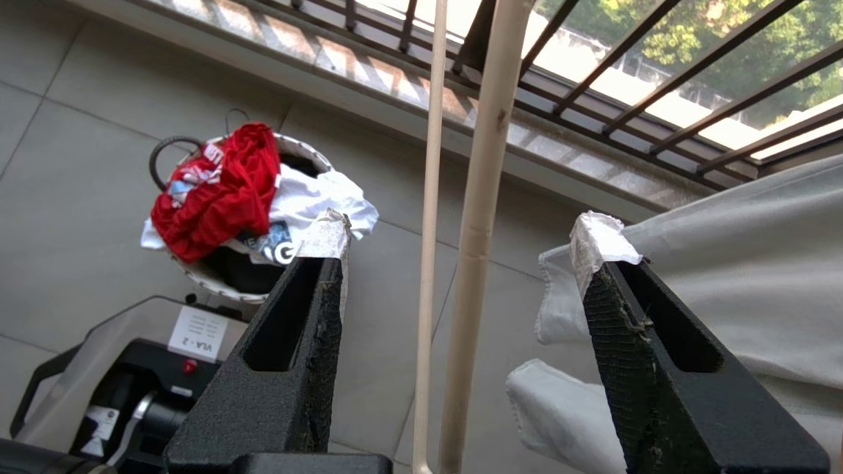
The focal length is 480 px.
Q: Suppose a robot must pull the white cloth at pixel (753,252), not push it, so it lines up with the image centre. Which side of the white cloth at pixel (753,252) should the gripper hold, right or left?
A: left
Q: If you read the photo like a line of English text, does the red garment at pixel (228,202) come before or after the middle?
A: before
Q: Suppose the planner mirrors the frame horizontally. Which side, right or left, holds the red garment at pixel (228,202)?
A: right
